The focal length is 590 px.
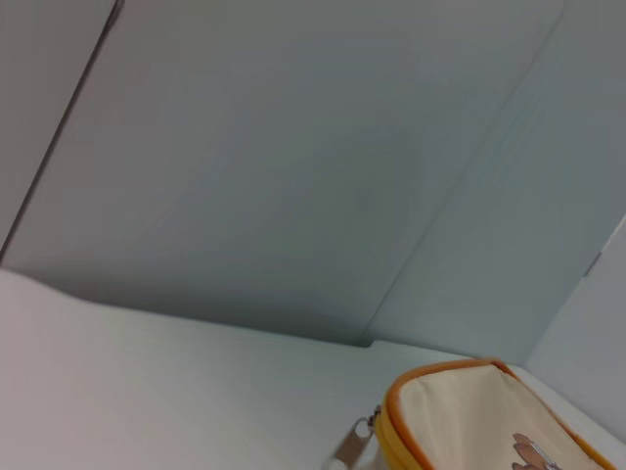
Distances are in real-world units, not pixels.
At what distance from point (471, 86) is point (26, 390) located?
17.83 inches

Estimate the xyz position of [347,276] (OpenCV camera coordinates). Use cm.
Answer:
(4.2, 3.9, 59.9)

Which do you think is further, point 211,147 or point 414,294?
point 414,294

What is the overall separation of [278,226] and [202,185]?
88 mm

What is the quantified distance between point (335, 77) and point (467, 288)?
371mm

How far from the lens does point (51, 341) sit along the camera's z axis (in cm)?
36.0

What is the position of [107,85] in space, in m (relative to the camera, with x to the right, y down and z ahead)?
(-0.125, -0.096, 0.377)

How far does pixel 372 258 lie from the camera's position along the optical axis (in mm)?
607

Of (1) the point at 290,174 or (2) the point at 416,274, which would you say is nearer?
(1) the point at 290,174

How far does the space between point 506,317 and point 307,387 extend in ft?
1.49

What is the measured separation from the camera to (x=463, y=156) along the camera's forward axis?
61.0 centimetres

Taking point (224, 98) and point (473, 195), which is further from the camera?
point (473, 195)

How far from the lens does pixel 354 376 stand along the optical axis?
0.55 m

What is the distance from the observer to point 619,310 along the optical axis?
877mm

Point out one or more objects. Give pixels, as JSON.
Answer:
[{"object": "zipper", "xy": [354, 446]}]

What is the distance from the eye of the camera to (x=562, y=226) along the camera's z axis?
2.637 feet

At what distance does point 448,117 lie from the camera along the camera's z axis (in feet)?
1.87

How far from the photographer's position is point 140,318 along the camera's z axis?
0.44 meters
